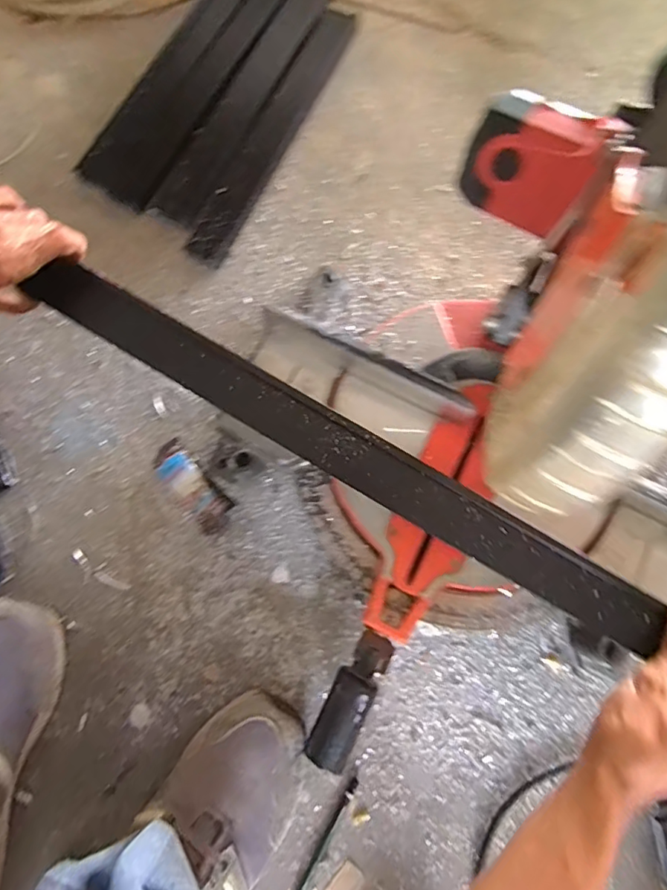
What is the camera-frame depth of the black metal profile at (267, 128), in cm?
65.5
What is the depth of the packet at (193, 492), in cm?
54.6
